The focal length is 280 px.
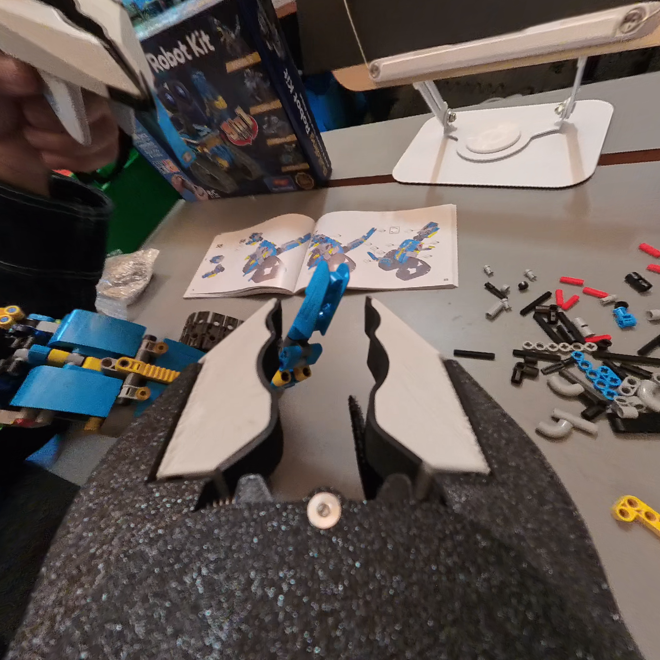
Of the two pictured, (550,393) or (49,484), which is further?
(49,484)

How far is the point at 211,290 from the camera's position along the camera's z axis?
397 millimetres

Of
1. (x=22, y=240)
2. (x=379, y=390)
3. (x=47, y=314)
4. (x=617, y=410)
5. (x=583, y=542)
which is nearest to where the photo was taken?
(x=583, y=542)

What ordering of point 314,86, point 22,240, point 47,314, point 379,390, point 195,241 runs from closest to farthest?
point 379,390 < point 22,240 < point 47,314 < point 195,241 < point 314,86

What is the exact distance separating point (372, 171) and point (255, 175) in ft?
0.622

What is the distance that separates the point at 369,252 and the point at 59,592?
1.099ft

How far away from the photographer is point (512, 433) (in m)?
0.070

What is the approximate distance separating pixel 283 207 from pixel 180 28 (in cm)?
21.8

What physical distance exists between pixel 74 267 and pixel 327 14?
364 millimetres

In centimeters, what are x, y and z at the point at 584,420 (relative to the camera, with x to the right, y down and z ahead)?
(17.1, 6.1, 19.3)

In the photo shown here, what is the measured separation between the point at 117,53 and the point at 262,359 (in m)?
0.154

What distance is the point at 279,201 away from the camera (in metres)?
0.473

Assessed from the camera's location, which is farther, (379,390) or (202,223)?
(202,223)

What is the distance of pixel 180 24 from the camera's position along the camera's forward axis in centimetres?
29.8

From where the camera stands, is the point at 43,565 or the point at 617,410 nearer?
the point at 617,410

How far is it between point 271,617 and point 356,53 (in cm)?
42.1

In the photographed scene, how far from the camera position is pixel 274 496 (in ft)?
0.771

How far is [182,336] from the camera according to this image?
252 mm

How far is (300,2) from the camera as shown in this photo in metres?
0.300

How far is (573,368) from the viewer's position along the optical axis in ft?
0.708

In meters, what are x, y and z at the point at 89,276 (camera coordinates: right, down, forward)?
(-0.254, -0.056, 0.295)

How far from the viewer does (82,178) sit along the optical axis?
0.227 meters

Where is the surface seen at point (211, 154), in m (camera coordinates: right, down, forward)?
(-0.190, -0.280, 0.447)
